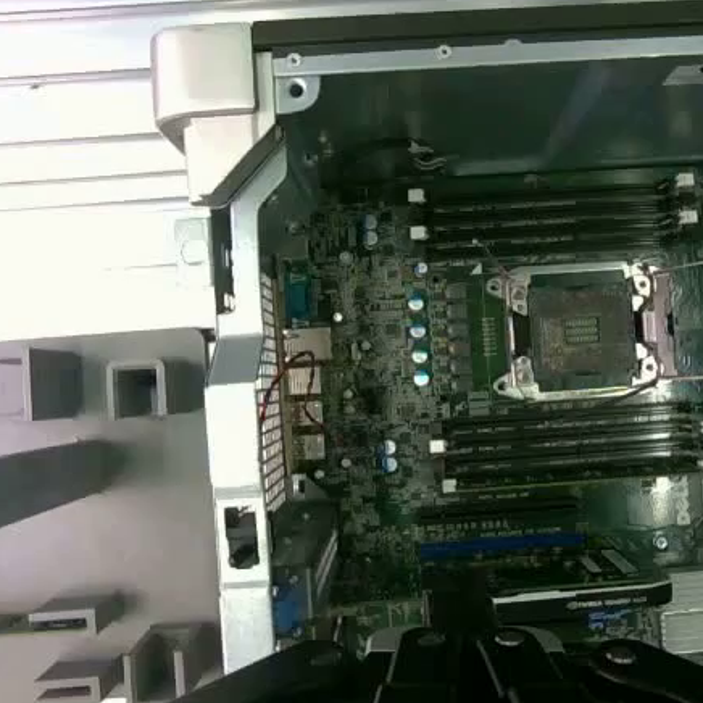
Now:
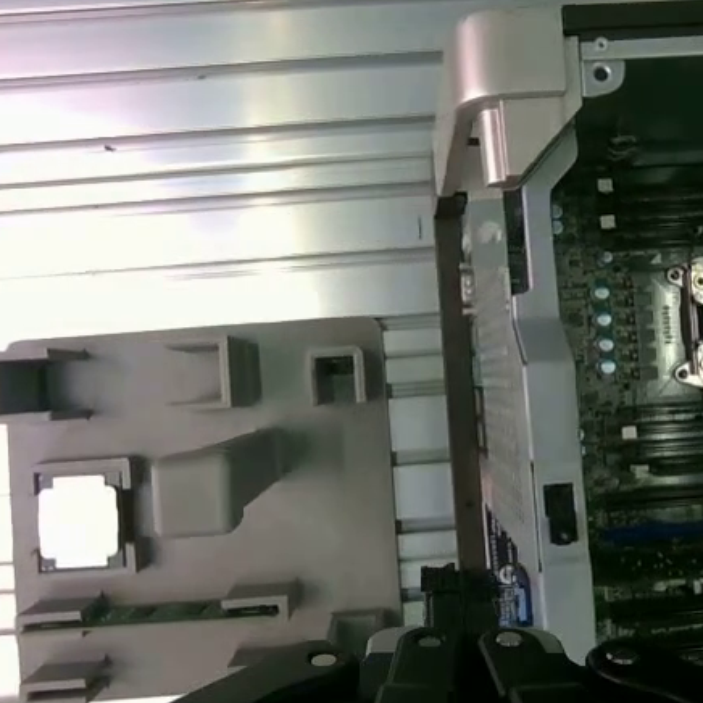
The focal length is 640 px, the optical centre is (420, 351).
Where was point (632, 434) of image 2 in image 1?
[441, 448]
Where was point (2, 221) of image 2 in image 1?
out of view
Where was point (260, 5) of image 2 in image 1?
[89, 16]
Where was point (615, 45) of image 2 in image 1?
[308, 61]
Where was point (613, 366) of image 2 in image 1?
[427, 378]
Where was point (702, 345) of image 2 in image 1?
[520, 357]
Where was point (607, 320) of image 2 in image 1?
[421, 331]
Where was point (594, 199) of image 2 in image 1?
[409, 209]
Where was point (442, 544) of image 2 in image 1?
hidden
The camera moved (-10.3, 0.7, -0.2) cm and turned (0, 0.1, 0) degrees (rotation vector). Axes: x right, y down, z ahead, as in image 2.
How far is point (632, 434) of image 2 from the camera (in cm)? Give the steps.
In image 1: (441, 448)
Lens distortion: small
With the camera's turn undone = (441, 448) rotated by (0, -0.1, 0) degrees = (440, 448)
Parallax in x = 440 - 632 = -192 px
Pixels from centre = 440 - 420 = 20 px
Depth = (focal length * move right - pixels from centre * move ahead) / parallax = (640 * (-10.3) - 20 * (-0.2)) / (-192) = (-6592 - (-4)) / (-192) = -6588 / (-192) = 34.3 cm
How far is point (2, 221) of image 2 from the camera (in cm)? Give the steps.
In image 1: out of view, so can't triangulate
Depth: about 37.3 cm
